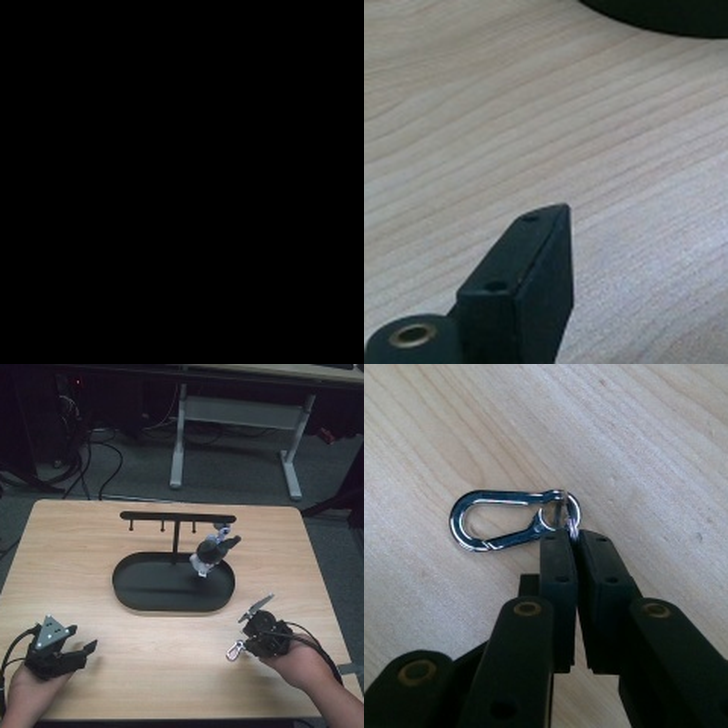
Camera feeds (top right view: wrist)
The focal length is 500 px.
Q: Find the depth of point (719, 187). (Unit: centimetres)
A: 15 centimetres
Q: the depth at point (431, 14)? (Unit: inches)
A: 9 inches
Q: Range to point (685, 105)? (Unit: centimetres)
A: 17 centimetres
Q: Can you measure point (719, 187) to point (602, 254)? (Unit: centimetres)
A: 4 centimetres
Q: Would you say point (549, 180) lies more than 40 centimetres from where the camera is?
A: No
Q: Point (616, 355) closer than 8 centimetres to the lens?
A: No
